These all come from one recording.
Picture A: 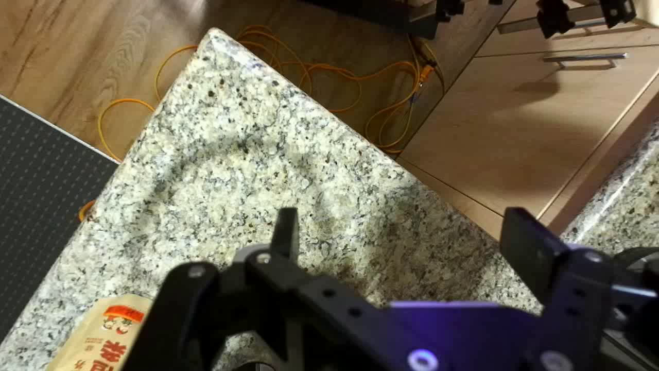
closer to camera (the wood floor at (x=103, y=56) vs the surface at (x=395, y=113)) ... the wood floor at (x=103, y=56)
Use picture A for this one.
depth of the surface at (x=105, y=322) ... 15.7 inches
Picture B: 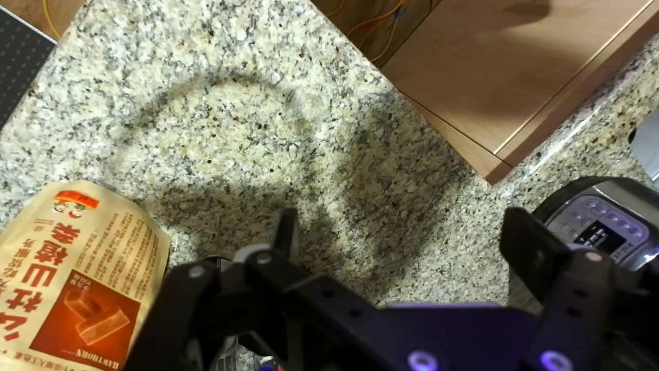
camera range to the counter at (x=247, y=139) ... 17.5 inches
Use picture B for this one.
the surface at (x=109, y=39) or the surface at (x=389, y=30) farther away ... the surface at (x=389, y=30)
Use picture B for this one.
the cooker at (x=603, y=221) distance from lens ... 20.0 inches
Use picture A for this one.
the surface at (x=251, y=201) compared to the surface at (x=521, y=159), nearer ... the surface at (x=251, y=201)
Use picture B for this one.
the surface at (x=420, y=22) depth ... 51.1 inches
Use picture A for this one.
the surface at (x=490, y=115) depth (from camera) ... 39.7 inches
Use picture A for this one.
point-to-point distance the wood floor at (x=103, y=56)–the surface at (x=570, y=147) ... 48.2 inches
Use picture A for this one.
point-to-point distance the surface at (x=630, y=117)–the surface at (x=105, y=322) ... 32.3 inches
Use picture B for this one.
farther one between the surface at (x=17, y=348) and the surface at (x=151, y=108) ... the surface at (x=151, y=108)
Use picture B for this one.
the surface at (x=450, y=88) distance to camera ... 35.5 inches
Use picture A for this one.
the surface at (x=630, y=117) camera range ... 25.0 inches
